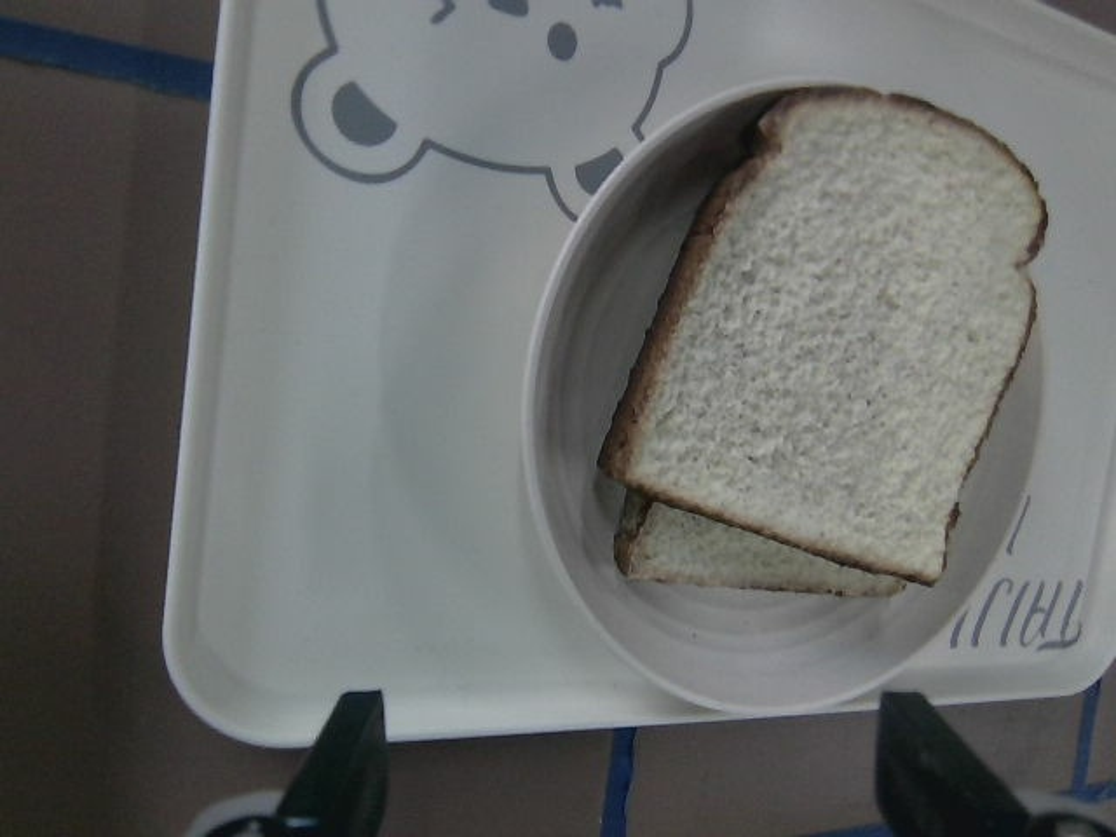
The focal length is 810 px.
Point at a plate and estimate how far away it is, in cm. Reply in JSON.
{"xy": [741, 653], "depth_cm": 28.0}
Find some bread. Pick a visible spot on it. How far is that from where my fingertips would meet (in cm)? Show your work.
Where the fingertips would meet: at (625, 711), depth ≈ 16.0 cm
Bread: at (834, 344), depth ≈ 22.6 cm
Forward = object depth - fingertip depth = 22.6 - 16.0 = 6.6 cm
Right of the fingertips ≈ 6.3 cm
Down from the fingertips ≈ -7.9 cm
Distance = sqrt(forward^2 + right^2 + down^2) = sqrt(6.6^2 + 6.3^2 + (-7.9)^2) = 12.1 cm
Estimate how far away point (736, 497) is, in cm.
22.4
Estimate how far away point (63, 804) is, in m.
0.207
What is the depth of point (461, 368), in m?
0.233
